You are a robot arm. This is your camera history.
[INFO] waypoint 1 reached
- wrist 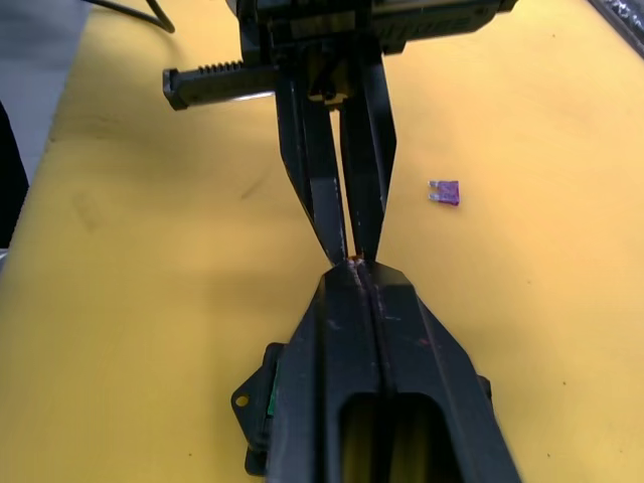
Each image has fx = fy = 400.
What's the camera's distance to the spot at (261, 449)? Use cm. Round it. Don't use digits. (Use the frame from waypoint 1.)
fourteen centimetres
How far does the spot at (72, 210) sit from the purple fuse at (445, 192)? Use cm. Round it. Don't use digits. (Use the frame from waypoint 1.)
twenty-one centimetres
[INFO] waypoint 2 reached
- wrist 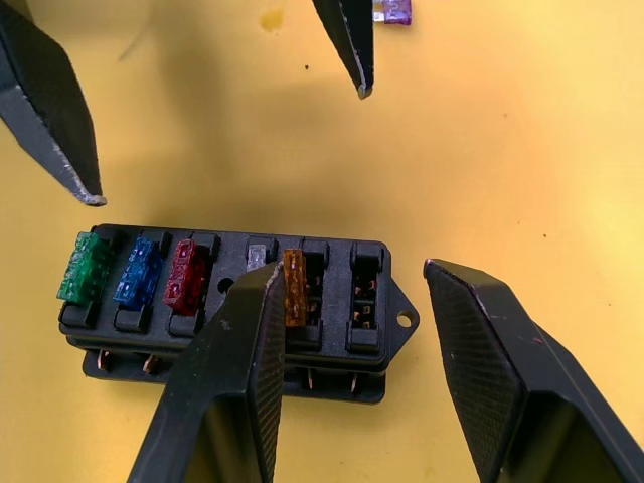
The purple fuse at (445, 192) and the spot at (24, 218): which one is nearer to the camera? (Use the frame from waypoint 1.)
the spot at (24, 218)
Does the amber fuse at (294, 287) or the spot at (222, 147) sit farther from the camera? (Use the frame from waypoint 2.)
the spot at (222, 147)
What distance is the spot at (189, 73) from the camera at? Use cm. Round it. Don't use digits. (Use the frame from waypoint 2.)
seventeen centimetres
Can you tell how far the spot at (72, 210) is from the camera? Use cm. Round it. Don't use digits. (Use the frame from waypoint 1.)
twenty centimetres
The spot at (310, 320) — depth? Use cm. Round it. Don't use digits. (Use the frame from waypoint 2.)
eleven centimetres
